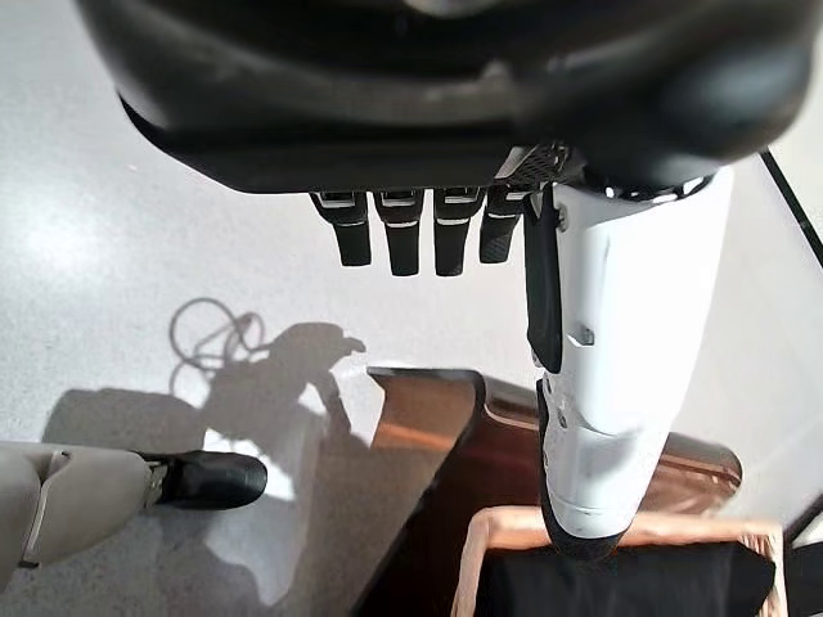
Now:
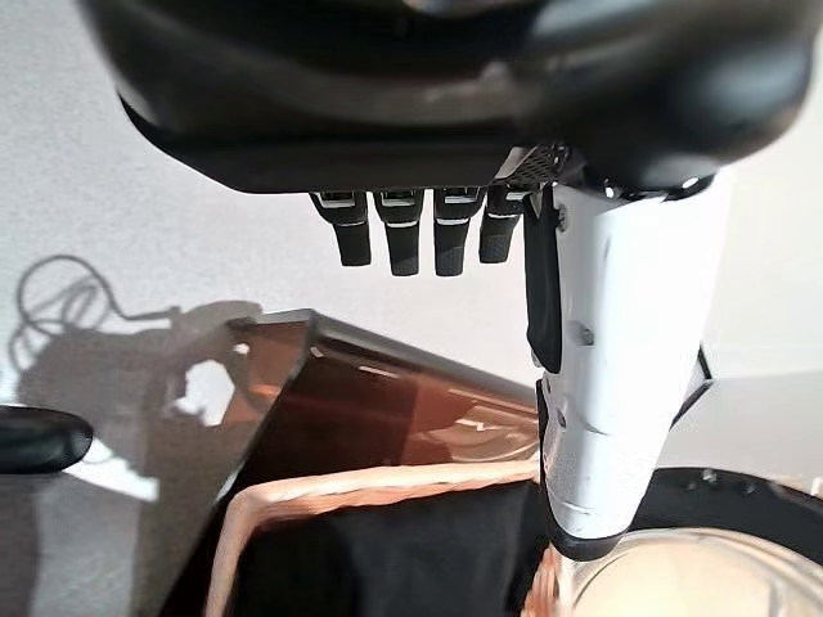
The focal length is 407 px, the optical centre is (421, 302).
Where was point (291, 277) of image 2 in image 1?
[418, 321]
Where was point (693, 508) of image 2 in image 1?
out of view
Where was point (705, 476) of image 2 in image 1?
out of view
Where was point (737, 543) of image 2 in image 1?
out of view
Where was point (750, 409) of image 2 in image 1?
out of view
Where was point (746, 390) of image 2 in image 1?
out of view
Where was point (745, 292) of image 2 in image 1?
out of view
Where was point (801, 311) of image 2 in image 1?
out of view
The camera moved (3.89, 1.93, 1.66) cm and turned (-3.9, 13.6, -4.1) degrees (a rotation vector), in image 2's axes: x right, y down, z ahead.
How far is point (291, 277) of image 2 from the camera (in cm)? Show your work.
Match in image 1: (418, 321)
Lens distortion: small
With the camera's turn undone = (418, 321) rotated by (3.9, -13.6, 4.1) degrees = (319, 290)
Shift in x = 319 - 291 = 28 px
Pixels from centre = 319 - 421 = -102 px
Depth = (focal length * move right - pixels from centre * move ahead) / shift = (407 * 3.89 - (-102) * 1.66) / 28 = (1583.23 - (-169.32)) / 28 = 1752.55 / 28 = 62.6 cm
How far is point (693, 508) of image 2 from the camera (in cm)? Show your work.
Match in image 1: out of view, so can't triangulate
Estimated depth: about 38.2 cm
